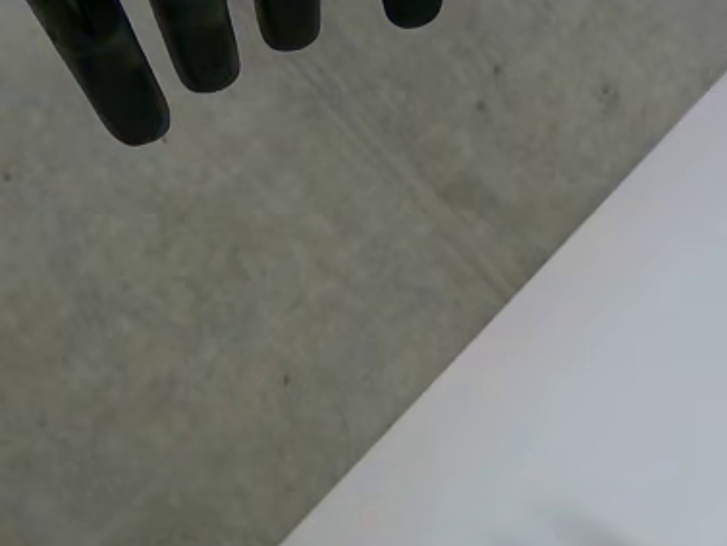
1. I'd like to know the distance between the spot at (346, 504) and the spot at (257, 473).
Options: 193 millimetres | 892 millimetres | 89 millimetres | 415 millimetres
89 millimetres
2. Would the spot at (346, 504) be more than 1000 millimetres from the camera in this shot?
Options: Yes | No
No
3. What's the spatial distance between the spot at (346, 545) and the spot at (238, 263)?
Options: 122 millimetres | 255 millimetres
255 millimetres
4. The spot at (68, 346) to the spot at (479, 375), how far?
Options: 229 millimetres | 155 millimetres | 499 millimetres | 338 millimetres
338 millimetres
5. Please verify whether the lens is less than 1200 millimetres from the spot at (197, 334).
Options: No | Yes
Yes
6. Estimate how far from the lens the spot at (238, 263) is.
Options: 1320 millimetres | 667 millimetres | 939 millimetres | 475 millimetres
667 millimetres
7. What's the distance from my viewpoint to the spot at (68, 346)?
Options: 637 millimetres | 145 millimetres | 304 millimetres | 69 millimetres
637 millimetres
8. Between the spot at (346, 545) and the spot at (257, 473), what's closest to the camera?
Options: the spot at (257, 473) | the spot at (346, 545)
the spot at (346, 545)
